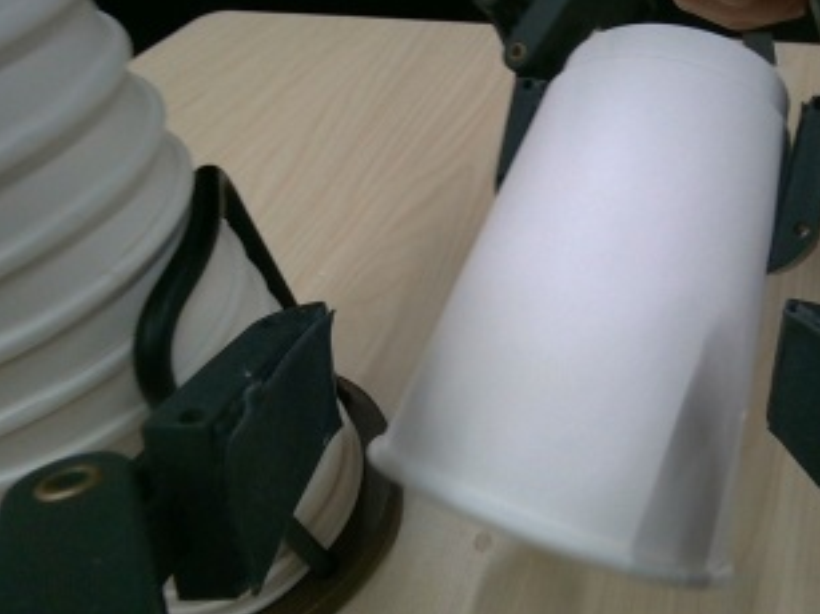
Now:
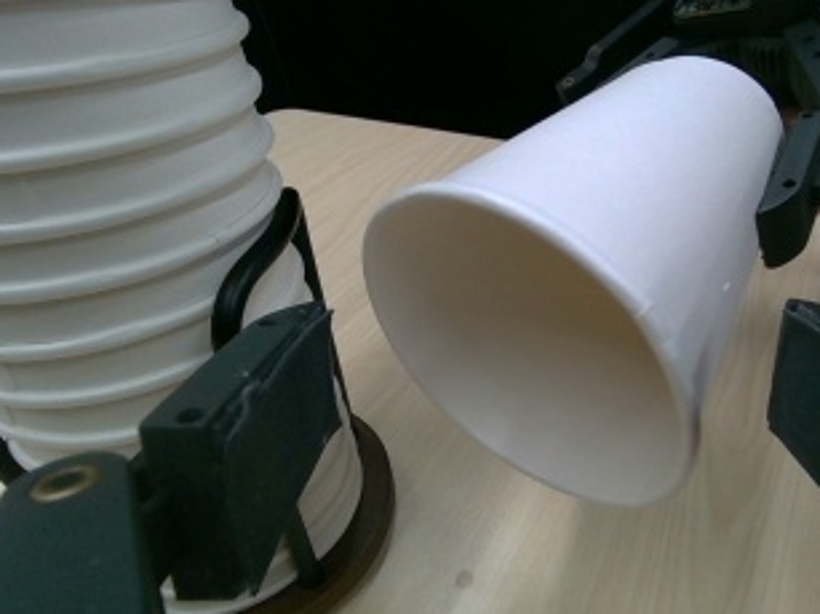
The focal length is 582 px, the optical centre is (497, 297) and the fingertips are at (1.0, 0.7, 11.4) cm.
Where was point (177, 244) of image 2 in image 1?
[64, 292]
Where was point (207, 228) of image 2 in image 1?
[99, 263]
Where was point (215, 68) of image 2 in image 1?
[63, 33]
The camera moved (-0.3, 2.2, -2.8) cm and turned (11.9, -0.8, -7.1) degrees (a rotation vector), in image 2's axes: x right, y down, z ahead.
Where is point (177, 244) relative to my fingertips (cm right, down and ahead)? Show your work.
Same point in image 1: (64, 292)
Lens distortion: small
With the camera's turn undone = (64, 292) rotated by (-11.9, 0.8, 7.1) degrees = (69, 360)
Shift in y = 360 − 244 = 116 px
Pixels from centre = 360 − 297 = 63 px
Depth = (focal length × move down − pixels from centre × move ahead) ÷ shift = (582 × 2.2 − 63 × (-2.8)) ÷ 116 = (1280.4 − (-176.4)) ÷ 116 = 1456.8 ÷ 116 = 12.6 cm
Right of the camera = (x − centre x) × depth ÷ focal length = (177 − 497) × 12.6 ÷ 582 = -6.9 cm
Down from the camera = (y − centre y) × depth ÷ focal length = (244 − 297) × 12.6 ÷ 582 = -1.1 cm
Offset = (right, down, depth) − fingertips = (-6.9, -1.1, 12.6) − (1.0, 0.7, 11.4) = (-7.9, -1.8, 1.2) cm
Between the fingers? no
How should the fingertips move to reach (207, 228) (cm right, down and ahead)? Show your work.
Same point in image 1: (99, 263)
Lens distortion: small
With the camera's turn undone = (99, 263) rotated by (-11.9, 0.8, 7.1) degrees = (110, 336)
Shift in y = 336 − 228 = 108 px
Pixels from centre = 336 − 297 = 39 px
Depth = (focal length × move down − pixels from centre × move ahead) ÷ shift = (582 × 2.2 − 39 × (-2.8)) ÷ 108 = (1280.4 − (-109.2)) ÷ 108 = 1389.6 ÷ 108 = 12.9 cm
Right of the camera = (x − centre x) × depth ÷ focal length = (207 − 497) × 12.9 ÷ 582 = -6.4 cm
Down from the camera = (y − centre y) × depth ÷ focal length = (228 − 297) × 12.9 ÷ 582 = -1.5 cm
Offset = (right, down, depth) − fingertips = (-6.4, -1.5, 12.9) − (1.0, 0.7, 11.4) = (-7.4, -2.2, 1.5) cm
Between the fingers? no
